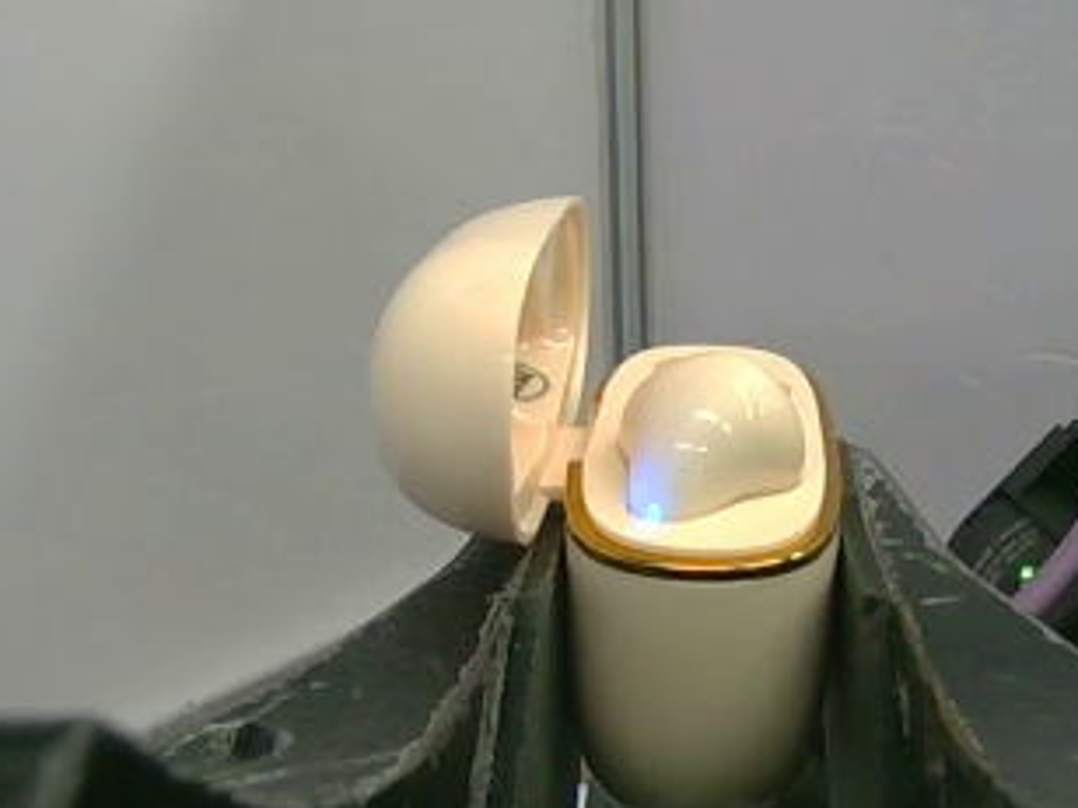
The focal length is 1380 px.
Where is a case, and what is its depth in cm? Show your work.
Pixel: (701, 676)
Endpoints: (466, 229), (814, 745)
Span in the image = √((814 - 466)² + (745 - 229)²) = 622 px
True span ≈ 5.1 cm
Depth = focal length × true span / span in the image = 1380 × 5.1 / 622 = 11.3 cm
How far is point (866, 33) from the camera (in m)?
0.934
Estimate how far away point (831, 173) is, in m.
0.970
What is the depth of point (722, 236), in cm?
103.8
